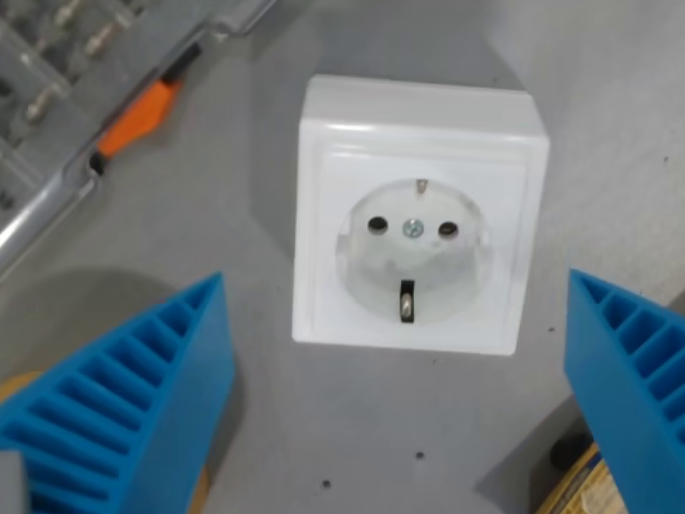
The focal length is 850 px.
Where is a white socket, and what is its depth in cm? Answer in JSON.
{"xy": [423, 175], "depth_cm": 20.6}
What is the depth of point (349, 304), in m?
0.221
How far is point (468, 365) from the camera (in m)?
0.289
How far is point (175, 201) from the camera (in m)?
0.261
